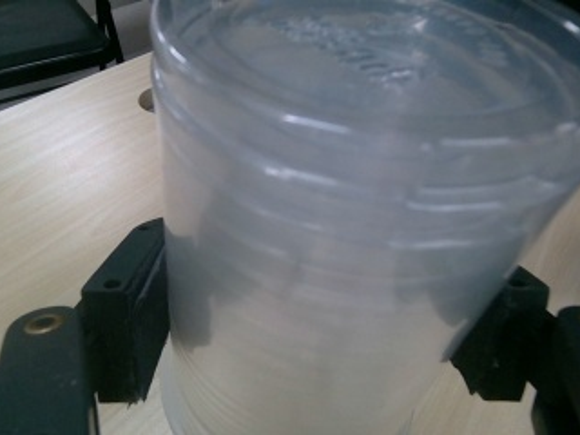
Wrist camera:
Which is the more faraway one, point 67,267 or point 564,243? point 564,243
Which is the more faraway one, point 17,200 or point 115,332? point 17,200
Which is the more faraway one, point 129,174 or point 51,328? point 129,174
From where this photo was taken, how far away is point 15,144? 30 centimetres
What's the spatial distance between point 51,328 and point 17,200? 25 centimetres
